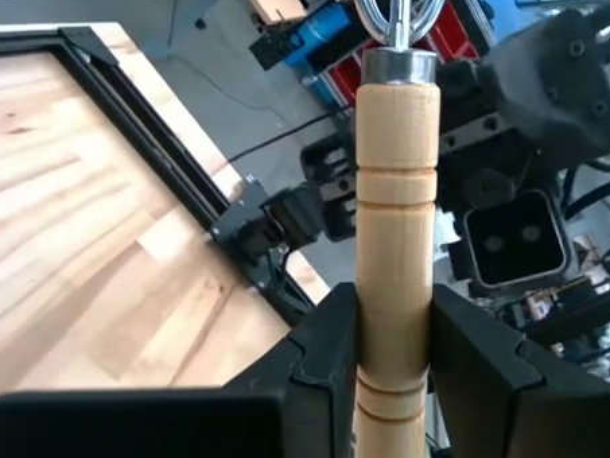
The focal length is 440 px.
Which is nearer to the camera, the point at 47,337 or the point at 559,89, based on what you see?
the point at 559,89

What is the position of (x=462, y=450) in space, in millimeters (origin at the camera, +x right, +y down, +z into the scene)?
(28, 40, 75)

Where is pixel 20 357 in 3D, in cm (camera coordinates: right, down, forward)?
(-23.9, 10.9, 39.5)

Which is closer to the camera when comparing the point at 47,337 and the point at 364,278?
the point at 364,278

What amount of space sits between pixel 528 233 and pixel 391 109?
158 millimetres

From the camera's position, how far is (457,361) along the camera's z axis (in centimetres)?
7.6

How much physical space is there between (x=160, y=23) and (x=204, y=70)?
343 mm

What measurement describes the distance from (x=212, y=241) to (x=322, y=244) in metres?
2.432

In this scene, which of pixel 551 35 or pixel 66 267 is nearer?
pixel 551 35

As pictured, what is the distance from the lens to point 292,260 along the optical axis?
83.8 centimetres

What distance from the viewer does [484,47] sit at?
4203mm

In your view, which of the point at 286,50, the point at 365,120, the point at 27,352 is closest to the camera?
the point at 365,120

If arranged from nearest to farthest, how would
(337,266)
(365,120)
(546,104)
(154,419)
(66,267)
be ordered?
(154,419), (365,120), (546,104), (66,267), (337,266)

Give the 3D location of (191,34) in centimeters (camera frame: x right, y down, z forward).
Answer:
(-72.6, -126.7, 293.1)

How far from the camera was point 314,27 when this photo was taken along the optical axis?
379.8cm

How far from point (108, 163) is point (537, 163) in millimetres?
535

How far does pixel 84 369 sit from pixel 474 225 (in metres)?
0.387

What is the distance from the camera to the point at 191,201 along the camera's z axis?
2.190 feet

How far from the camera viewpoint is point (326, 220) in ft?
0.810

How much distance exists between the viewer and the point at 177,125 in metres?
0.740

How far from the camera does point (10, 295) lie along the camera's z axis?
414 mm

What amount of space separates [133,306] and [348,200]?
1.162 feet

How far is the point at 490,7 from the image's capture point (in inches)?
166.66
